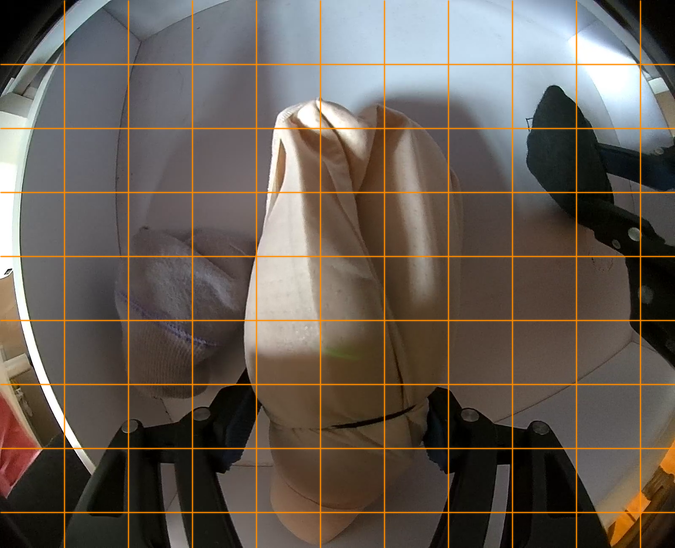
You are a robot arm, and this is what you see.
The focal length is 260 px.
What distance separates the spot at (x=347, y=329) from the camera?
Roughly 0.073 m
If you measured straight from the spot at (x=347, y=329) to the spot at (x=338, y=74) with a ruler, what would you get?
Roughly 0.196 m
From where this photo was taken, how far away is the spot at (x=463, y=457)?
Roughly 0.057 m
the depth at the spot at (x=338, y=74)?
Roughly 0.151 m
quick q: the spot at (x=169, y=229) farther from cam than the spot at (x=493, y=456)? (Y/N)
Y
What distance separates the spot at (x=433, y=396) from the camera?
Roughly 0.090 m
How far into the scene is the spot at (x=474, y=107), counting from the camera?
Roughly 0.151 m
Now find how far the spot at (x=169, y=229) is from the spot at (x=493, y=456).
Roughly 0.229 m
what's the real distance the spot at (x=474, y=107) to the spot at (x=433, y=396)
Roughly 0.216 m
